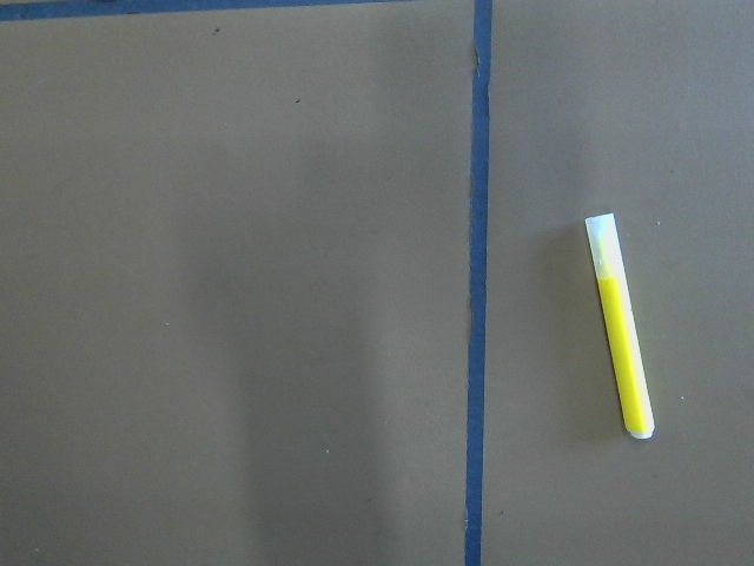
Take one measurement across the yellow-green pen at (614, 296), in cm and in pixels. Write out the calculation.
True size ≈ 13.3 cm
Edges: (599, 216), (642, 438)
Apparent size = √((642 − 599)² + (438 − 216)²) = 226 px
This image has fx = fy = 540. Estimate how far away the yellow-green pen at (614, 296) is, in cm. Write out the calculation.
Depth = focal length × true size ÷ apparent size = 540 × 13.3 ÷ 226 = 31.8 cm
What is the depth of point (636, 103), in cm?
31.0
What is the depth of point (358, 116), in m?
0.33
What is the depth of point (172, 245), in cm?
34.6
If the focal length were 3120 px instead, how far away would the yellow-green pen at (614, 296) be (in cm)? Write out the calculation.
Depth = focal length × true size ÷ apparent size = 3120 × 13.3 ÷ 226 = 183.6 cm
